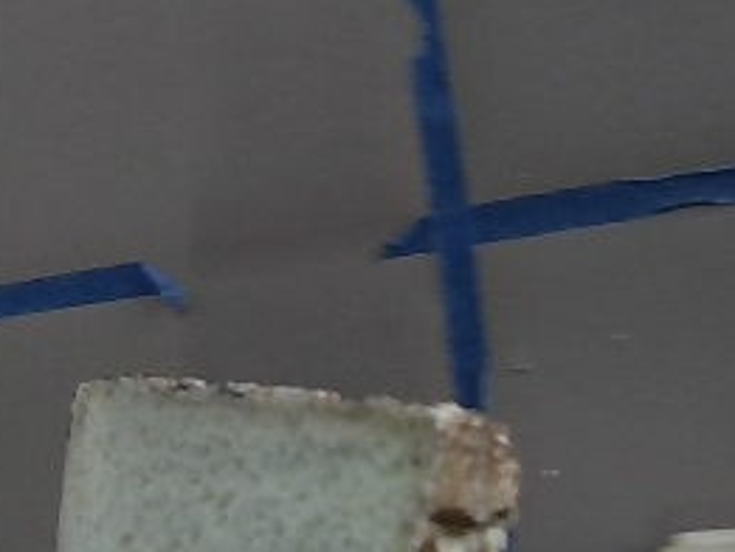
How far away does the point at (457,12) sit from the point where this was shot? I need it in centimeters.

33.8 cm

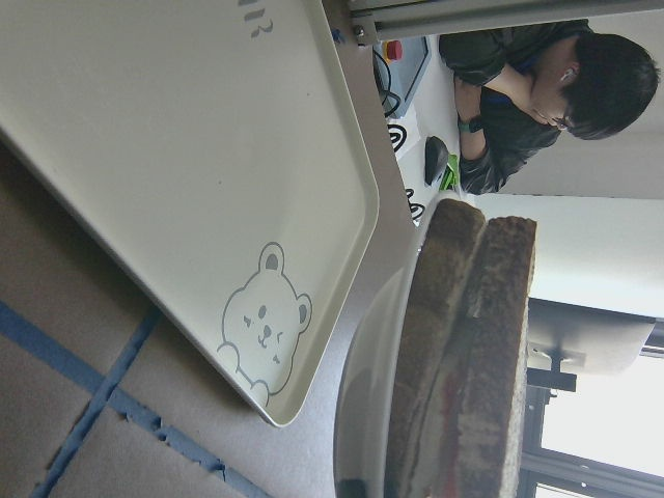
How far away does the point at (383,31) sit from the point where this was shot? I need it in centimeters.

45.2 cm

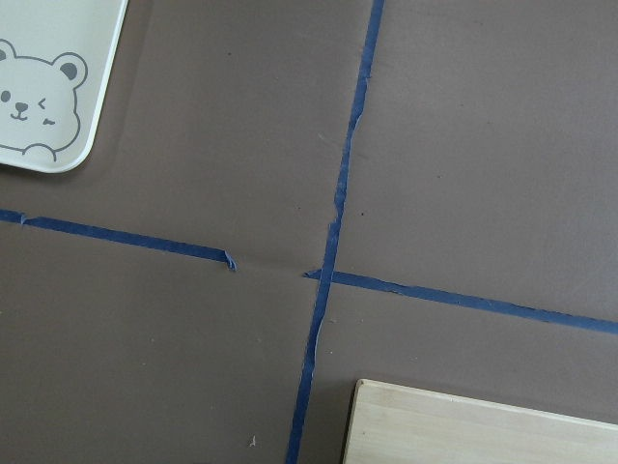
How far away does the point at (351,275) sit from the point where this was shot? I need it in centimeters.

38.5 cm

